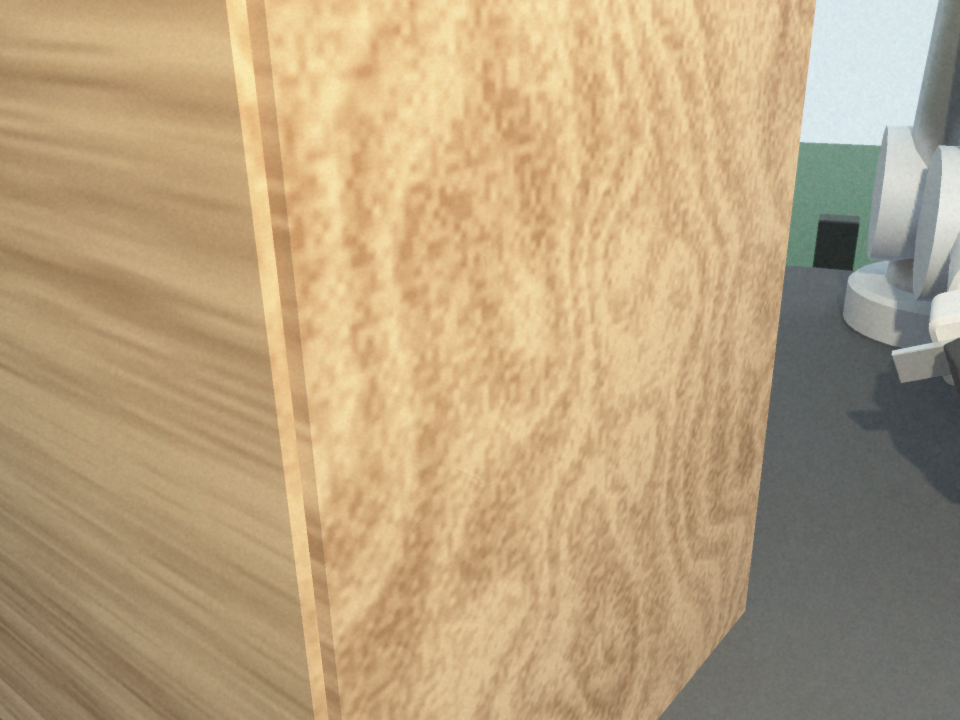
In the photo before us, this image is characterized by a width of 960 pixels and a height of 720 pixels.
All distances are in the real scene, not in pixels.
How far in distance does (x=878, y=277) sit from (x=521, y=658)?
54.4cm

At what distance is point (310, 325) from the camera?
152 mm

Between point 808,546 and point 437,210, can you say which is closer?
point 437,210

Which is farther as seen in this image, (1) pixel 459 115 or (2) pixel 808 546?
(2) pixel 808 546

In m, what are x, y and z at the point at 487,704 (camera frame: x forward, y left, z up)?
(0.230, -0.002, -0.087)

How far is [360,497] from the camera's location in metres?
0.173

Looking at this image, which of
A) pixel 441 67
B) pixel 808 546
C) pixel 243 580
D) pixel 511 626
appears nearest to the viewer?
pixel 441 67

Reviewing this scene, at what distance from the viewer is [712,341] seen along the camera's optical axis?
0.290 meters

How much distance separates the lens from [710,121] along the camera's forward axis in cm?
25.2

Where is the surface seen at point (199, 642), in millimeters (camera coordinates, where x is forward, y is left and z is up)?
(207, 64, -64)

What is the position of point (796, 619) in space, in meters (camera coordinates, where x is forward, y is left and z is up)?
(0.382, -0.133, -0.109)

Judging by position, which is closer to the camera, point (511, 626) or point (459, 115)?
point (459, 115)

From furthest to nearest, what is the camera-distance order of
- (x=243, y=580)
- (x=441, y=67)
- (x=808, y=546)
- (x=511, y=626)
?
(x=808, y=546) > (x=511, y=626) > (x=243, y=580) > (x=441, y=67)

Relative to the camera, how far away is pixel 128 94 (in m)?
0.154

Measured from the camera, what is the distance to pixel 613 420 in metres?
0.248

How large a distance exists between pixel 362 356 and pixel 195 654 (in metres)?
0.094

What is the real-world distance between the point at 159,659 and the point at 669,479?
0.158 m

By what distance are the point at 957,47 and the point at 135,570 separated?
54.6cm

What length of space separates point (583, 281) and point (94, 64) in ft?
0.377

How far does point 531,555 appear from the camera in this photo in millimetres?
230

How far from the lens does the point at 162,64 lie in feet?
0.475

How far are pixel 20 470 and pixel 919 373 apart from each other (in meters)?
0.394

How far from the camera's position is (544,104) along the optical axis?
189mm
